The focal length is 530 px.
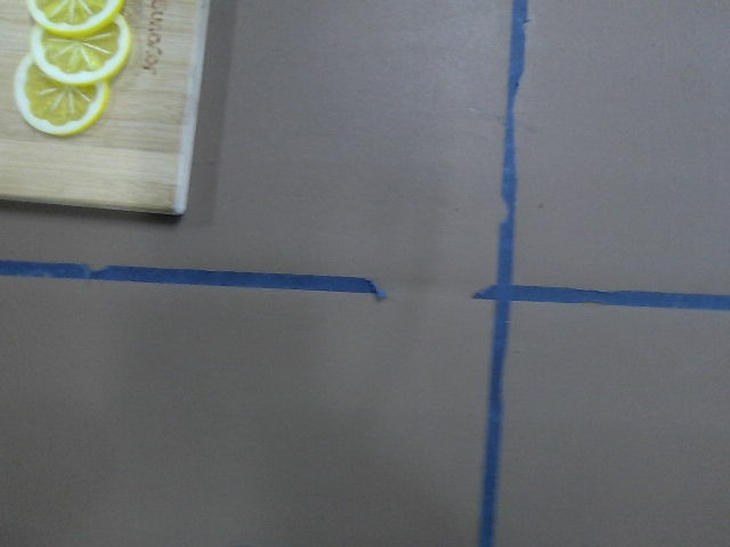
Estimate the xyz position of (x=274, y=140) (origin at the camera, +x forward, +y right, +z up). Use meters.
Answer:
(0.344, -0.060, 0.086)

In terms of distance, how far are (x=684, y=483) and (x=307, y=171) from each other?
0.32 metres

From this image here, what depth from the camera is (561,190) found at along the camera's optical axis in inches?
13.62

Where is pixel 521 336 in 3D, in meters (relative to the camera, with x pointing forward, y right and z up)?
(0.343, 0.101, -0.042)

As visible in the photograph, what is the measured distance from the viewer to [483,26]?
0.35 m

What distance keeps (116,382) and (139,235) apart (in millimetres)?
96

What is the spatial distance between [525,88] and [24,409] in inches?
15.24

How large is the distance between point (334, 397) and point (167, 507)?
12.8cm

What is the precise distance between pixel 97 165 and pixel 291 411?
19.7 centimetres

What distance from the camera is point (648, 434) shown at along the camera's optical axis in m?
0.34

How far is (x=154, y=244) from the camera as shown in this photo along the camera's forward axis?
341 millimetres

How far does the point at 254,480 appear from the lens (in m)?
0.34

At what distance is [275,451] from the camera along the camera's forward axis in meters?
0.34

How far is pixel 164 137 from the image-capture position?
328 millimetres

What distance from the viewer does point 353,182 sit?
1.130 feet

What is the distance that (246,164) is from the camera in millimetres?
343

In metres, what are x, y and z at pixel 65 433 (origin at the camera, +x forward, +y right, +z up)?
(0.338, -0.193, -0.104)

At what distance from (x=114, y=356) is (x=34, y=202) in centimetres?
11.3
